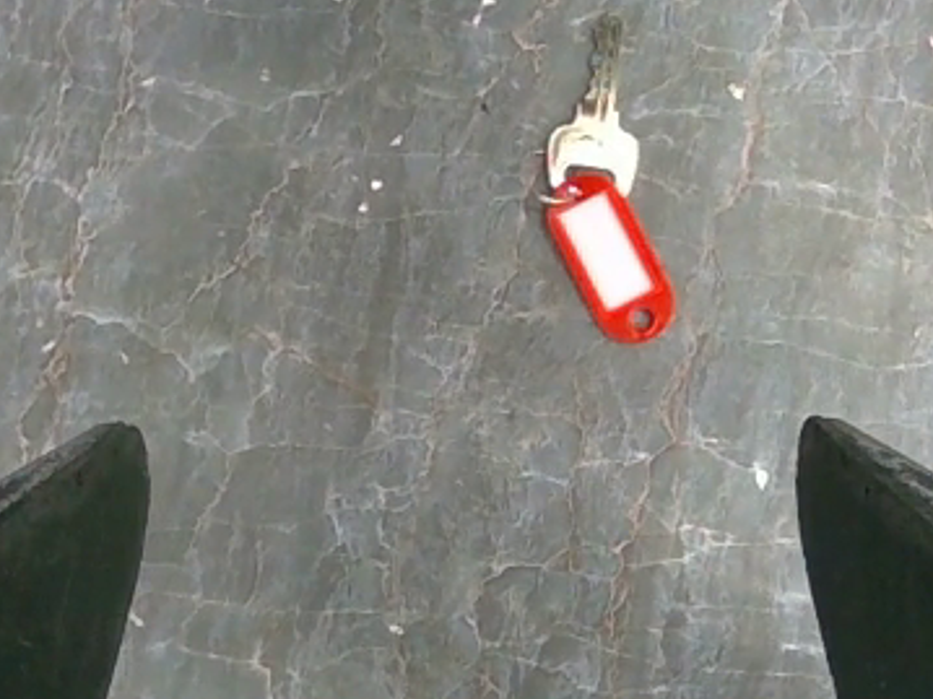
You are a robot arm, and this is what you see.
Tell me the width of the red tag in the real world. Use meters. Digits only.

0.022

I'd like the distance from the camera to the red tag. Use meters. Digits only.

0.305

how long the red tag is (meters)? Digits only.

0.048

